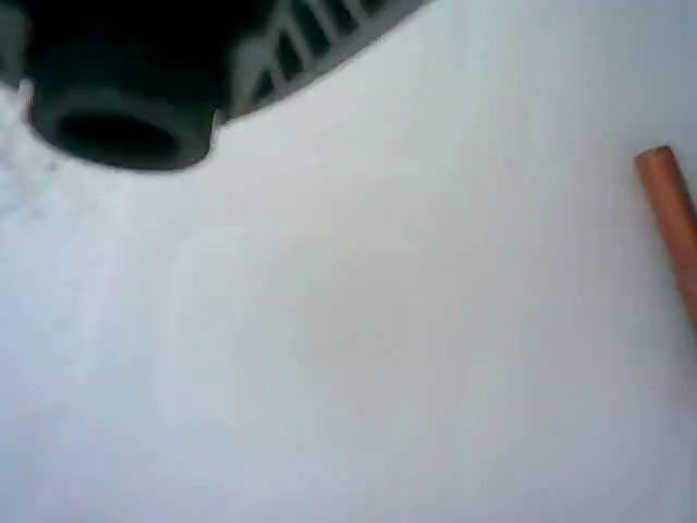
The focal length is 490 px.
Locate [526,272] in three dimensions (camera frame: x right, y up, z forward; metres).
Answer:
(0.081, -0.005, 0.239)

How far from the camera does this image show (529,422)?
229 mm

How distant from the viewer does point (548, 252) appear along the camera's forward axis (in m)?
0.240

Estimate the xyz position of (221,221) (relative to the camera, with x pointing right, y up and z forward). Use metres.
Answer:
(-0.067, 0.020, 0.239)

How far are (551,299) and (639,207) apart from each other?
6.4 centimetres

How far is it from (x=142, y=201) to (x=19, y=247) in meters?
0.062

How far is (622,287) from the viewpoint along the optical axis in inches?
9.37

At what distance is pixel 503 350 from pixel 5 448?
0.235m

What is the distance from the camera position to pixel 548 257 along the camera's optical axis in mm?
240

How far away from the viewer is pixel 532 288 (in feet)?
0.780

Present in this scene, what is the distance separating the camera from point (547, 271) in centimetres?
23.9

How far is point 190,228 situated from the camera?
239 mm

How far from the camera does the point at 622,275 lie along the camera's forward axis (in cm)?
23.9
